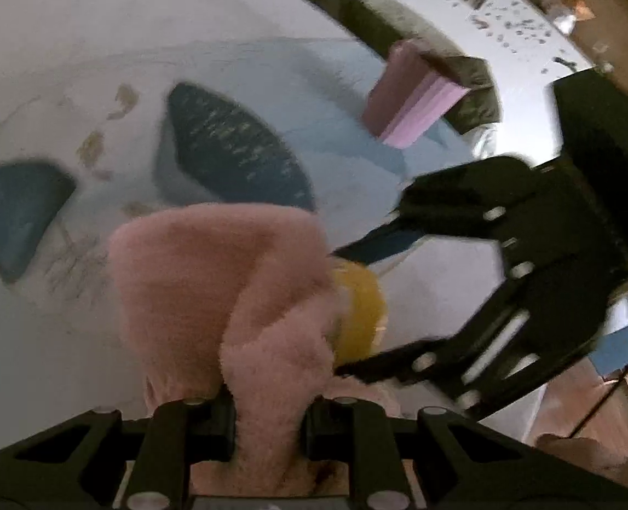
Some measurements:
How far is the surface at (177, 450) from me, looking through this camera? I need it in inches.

Around 2.9 inches.

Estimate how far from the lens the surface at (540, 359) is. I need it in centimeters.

Around 14.6 centimeters.

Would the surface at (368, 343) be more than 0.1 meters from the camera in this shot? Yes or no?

Yes.

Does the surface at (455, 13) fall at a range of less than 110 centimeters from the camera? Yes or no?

No.

